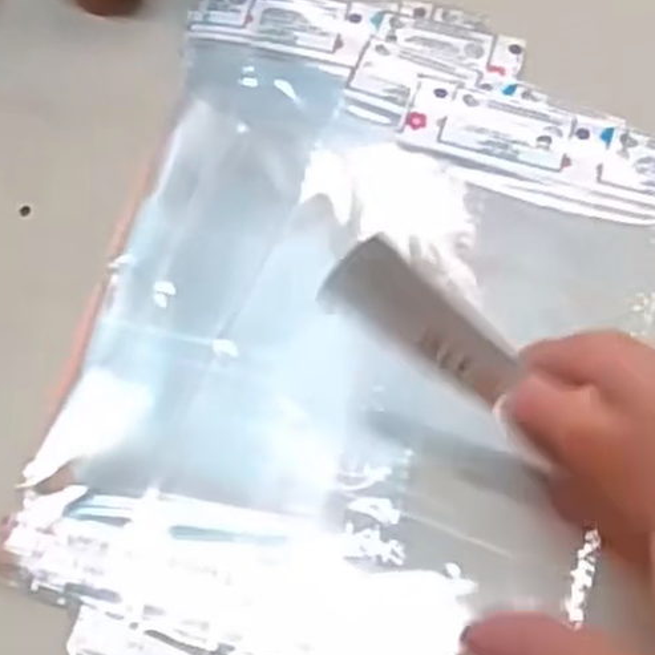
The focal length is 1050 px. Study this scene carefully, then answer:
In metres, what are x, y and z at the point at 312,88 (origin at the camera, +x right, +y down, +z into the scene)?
(-0.005, -0.088, 0.384)

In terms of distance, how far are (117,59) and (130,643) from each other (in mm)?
223

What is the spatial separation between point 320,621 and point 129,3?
260mm

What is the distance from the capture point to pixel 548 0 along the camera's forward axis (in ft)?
1.326

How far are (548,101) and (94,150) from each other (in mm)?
166

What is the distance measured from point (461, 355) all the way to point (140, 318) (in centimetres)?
11.5

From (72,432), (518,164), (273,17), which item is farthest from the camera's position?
(273,17)

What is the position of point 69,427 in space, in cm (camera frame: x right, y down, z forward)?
(-8.0, 3.1, 32.7)

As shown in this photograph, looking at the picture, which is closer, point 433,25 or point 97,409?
point 97,409

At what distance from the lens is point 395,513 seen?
316 mm

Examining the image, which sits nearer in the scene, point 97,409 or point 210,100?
point 97,409

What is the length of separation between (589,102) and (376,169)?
0.267 ft

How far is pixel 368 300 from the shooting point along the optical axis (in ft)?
0.933

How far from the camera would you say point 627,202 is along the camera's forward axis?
1.171 ft

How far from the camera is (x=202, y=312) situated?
349 millimetres

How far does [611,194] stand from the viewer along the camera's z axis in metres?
0.358

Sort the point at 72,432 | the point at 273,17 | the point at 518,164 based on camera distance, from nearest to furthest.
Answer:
the point at 72,432, the point at 518,164, the point at 273,17

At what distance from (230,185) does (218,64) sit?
0.181 feet

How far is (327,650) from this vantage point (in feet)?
0.967

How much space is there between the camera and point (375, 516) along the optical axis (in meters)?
0.315

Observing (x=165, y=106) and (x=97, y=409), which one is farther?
(x=165, y=106)

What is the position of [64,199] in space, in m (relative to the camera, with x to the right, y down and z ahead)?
(-0.095, -0.046, 0.380)

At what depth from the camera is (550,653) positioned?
0.259 metres
